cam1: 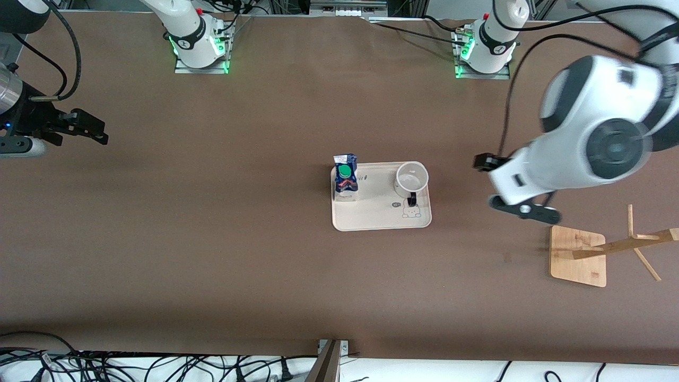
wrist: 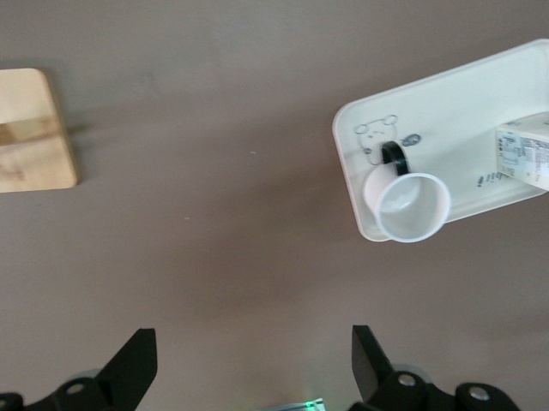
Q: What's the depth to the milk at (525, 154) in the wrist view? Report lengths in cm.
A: I'd estimate 42.0 cm.
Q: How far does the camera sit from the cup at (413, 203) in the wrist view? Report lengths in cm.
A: It's 50.0 cm away.
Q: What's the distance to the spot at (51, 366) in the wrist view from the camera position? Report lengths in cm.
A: 61.9 cm.
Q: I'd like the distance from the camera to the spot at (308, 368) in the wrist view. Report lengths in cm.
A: Close to 63.1 cm.
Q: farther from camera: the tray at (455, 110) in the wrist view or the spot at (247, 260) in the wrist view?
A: It would be the spot at (247, 260) in the wrist view.
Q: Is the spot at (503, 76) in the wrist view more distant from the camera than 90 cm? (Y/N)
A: N
